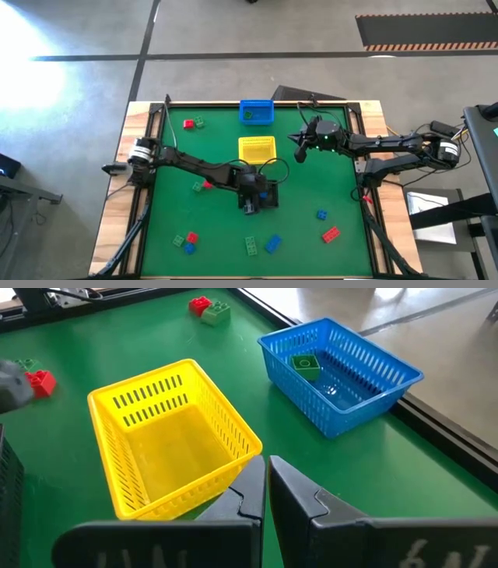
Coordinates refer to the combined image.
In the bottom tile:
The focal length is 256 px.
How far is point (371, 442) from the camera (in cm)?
26.6
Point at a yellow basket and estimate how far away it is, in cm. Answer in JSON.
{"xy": [125, 412], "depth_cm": 26.9}
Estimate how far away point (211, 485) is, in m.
0.190
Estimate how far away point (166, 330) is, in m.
0.444
